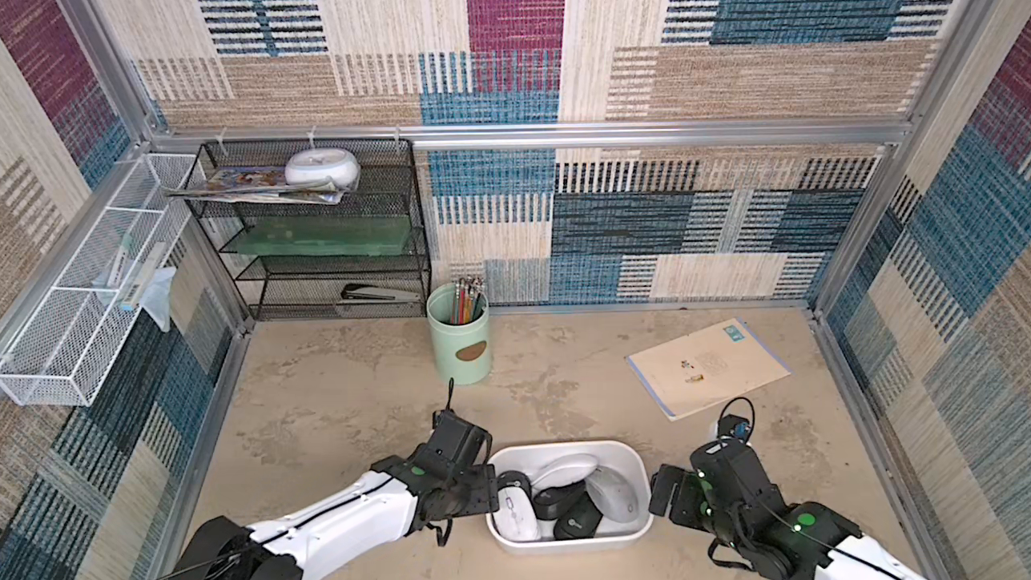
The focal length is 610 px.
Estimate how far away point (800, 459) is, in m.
1.013
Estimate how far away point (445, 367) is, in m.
1.097
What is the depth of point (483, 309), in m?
1.016
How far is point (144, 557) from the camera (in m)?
0.937
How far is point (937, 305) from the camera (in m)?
0.938
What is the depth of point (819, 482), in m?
0.985
